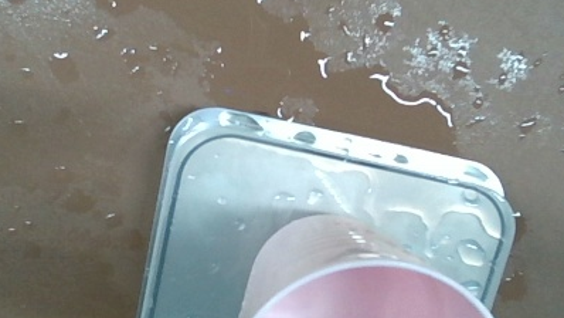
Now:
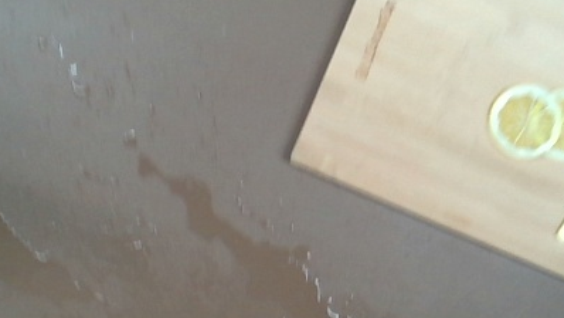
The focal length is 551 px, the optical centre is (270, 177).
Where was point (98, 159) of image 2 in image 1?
out of view
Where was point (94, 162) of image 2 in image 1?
out of view
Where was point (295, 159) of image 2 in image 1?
out of view
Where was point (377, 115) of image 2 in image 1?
out of view
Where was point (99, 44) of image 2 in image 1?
out of view
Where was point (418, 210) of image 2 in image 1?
out of view
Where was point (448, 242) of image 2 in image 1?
out of view
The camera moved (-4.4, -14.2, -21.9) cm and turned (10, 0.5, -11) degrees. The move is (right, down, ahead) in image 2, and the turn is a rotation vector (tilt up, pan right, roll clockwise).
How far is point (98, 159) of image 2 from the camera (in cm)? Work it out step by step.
Same point in image 1: out of view, so can't triangulate
Estimated depth ~ 45.4 cm
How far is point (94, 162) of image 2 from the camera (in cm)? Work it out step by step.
Same point in image 1: out of view, so can't triangulate
Estimated depth ~ 45.4 cm
